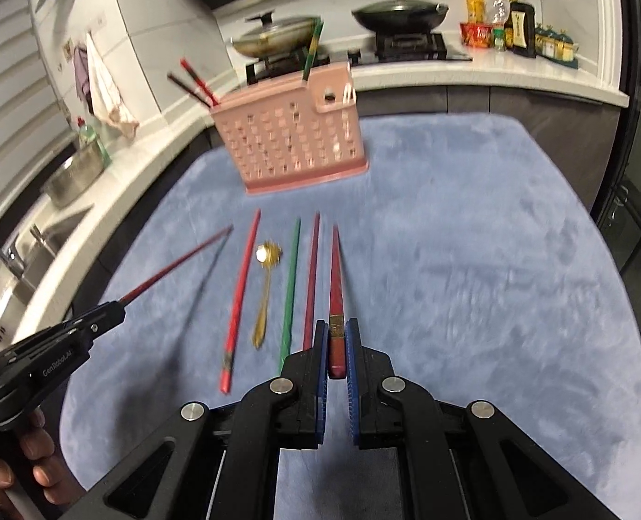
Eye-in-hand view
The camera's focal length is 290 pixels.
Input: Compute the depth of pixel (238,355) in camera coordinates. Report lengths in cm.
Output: I'd estimate 24.7 cm.
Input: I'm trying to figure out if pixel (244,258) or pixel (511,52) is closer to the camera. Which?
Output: Pixel (244,258) is closest.
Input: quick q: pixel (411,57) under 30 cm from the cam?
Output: nope
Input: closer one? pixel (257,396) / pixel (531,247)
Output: It looks like pixel (257,396) is nearer.
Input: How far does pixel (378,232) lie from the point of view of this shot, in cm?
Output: 30.2 cm.
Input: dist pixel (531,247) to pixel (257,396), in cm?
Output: Roughly 28.8 cm.
